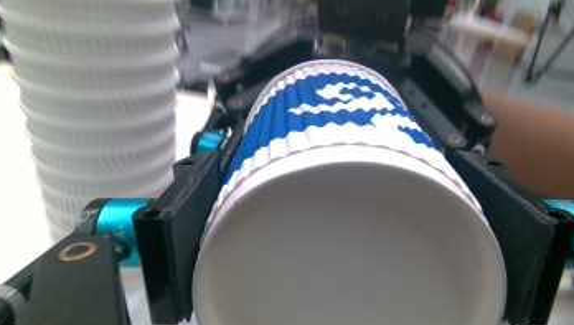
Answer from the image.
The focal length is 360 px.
> Let me know the depth of the surface at column 322, row 259. (Unit: meters)
0.069 m.
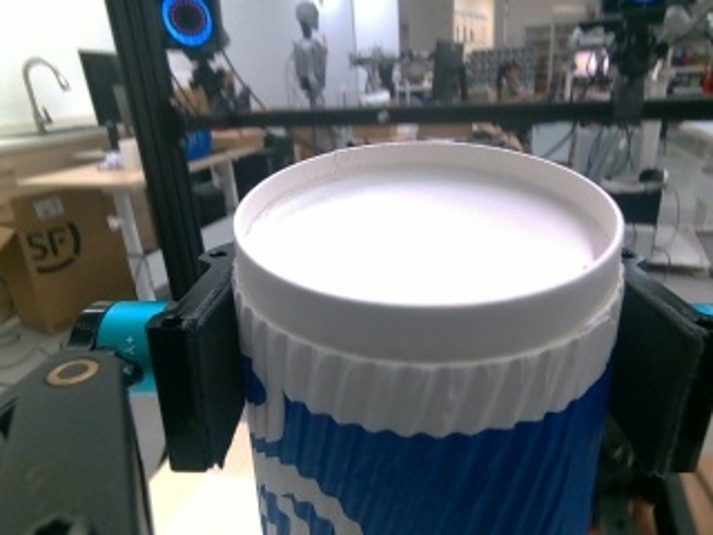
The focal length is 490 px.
> Let me know the depth of the surface at column 375, row 313. (Unit: meters)
0.062 m.
